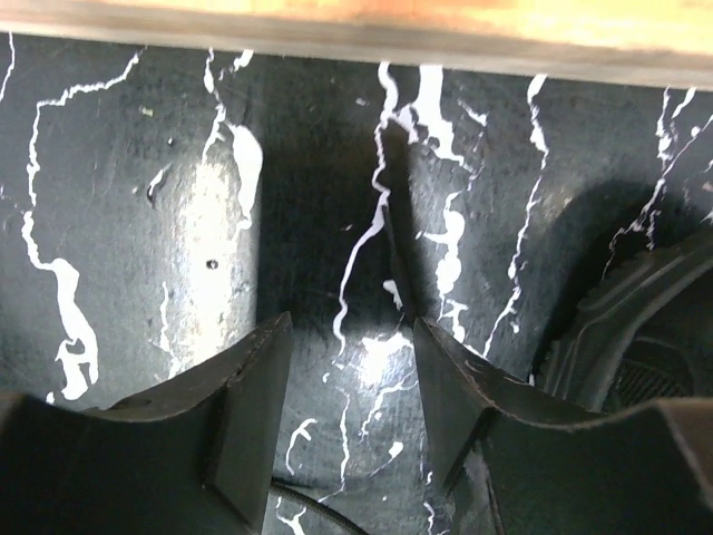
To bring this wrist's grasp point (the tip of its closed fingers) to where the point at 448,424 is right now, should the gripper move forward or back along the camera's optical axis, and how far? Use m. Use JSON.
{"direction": "back", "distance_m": 0.056}

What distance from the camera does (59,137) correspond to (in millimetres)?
127

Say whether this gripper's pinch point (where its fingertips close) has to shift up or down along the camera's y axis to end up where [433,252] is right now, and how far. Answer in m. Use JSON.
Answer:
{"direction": "up", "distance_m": 0.026}

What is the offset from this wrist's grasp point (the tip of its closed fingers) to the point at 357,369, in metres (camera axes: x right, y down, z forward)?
(0.002, 0.017, 0.012)

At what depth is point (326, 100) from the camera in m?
0.130

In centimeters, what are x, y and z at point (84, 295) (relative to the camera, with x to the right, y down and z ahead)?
(-9.1, 0.8, 14.3)

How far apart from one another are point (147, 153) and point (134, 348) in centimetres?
6.7

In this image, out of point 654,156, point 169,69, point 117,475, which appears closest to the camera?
point 117,475

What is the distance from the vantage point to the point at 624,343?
132 mm

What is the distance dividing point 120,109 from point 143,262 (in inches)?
1.85

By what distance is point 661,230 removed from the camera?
15.3cm

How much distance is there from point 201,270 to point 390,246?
63mm

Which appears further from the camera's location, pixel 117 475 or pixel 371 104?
pixel 371 104

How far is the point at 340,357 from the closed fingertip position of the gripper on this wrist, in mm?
16

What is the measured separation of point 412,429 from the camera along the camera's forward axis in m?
0.172

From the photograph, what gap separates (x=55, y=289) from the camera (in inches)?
5.57

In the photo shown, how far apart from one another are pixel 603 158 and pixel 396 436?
0.126 meters

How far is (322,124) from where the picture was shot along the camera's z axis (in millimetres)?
132

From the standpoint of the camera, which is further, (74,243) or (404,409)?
(404,409)

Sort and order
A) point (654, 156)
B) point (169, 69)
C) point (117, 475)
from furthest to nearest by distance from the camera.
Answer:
point (654, 156) > point (169, 69) > point (117, 475)

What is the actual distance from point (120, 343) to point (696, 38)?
17.8cm

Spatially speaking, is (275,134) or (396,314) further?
(396,314)

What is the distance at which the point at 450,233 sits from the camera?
0.147 m

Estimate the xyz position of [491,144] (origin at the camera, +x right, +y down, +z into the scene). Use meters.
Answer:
(0.043, -0.041, 0.138)

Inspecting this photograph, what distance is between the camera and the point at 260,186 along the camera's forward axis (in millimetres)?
136

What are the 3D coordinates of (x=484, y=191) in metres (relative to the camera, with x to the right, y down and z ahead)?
(0.041, -0.026, 0.143)

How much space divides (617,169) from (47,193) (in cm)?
18.3
